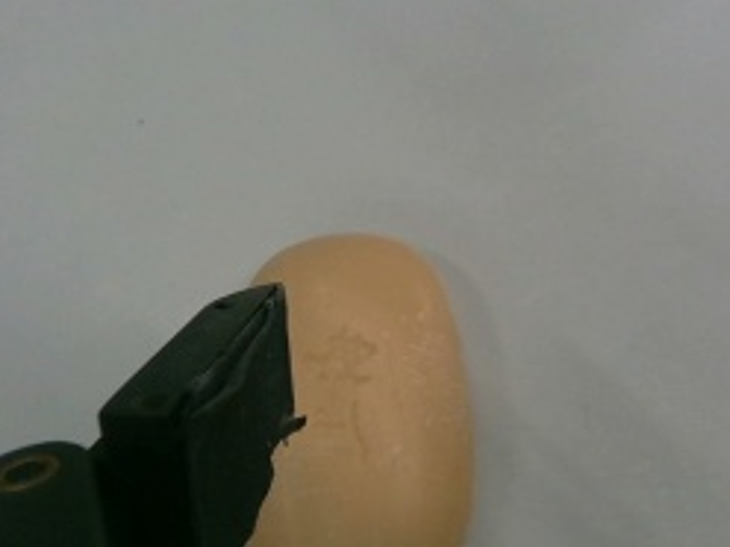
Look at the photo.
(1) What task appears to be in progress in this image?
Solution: Reaching for or grasping a soap-like bar
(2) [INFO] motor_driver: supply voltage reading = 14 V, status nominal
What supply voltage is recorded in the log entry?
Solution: 14 V
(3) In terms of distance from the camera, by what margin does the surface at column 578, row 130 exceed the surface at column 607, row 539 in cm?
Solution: 4.5 centimeters
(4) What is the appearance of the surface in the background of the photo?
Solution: A plain, pale grey surface
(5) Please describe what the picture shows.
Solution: A black gripper finger is seen in front of a smooth, rounded, tan-orange object resembling a bar of soap, against a plain pale grey surface.
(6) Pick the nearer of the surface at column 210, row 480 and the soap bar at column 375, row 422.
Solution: the surface at column 210, row 480
